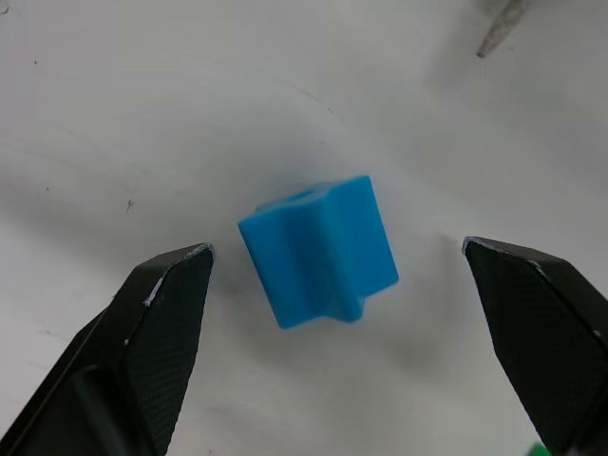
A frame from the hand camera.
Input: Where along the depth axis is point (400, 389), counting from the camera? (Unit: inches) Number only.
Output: 4.3
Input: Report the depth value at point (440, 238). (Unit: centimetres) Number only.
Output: 10.9
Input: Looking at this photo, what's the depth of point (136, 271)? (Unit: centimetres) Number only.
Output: 7.7
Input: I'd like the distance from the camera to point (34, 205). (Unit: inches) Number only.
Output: 3.7
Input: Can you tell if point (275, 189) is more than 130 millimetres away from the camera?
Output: no
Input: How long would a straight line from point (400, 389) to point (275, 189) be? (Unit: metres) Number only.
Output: 0.069
